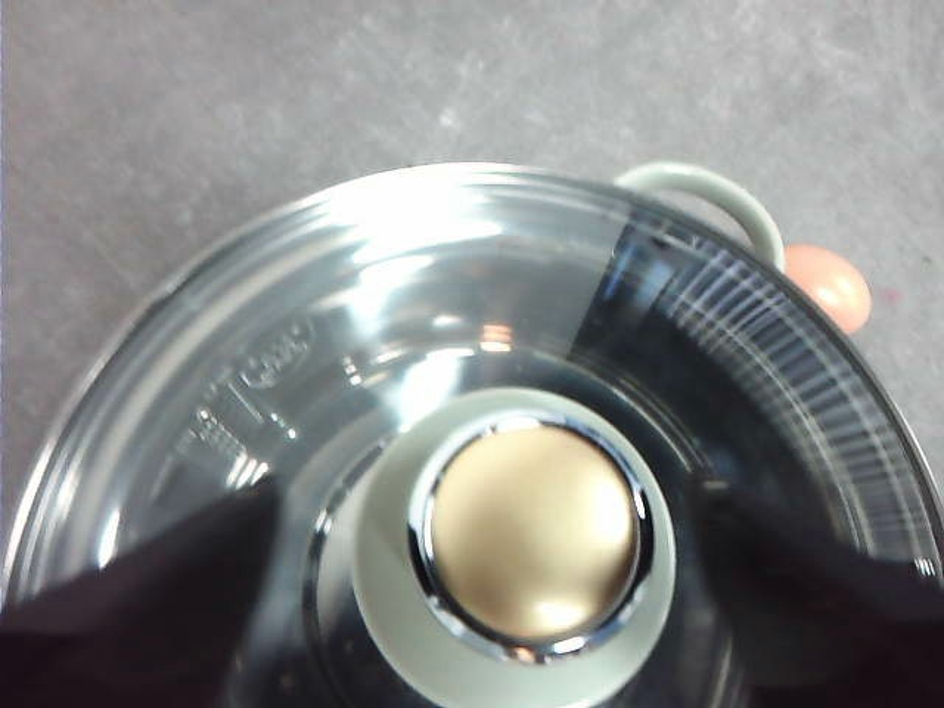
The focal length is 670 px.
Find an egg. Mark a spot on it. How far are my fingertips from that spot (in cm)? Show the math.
Where the fingertips would meet: pixel (482, 490), depth ≈ 13.3 cm
Egg: pixel (829, 282), depth ≈ 33.0 cm
Forward = object depth − fingertip depth = 33.0 − 13.3 = 19.7 cm
Right of the fingertips ≈ 17.0 cm
Down from the fingertips ≈ -6.2 cm
Distance = √(forward² + right² + down²) = √(19.7² + 17.0² + (-6.2)²) = 26.7 cm
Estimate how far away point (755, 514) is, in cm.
10.8
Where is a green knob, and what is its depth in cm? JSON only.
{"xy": [387, 567], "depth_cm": 14.2}
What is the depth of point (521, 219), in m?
0.218
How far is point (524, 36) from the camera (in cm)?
42.0
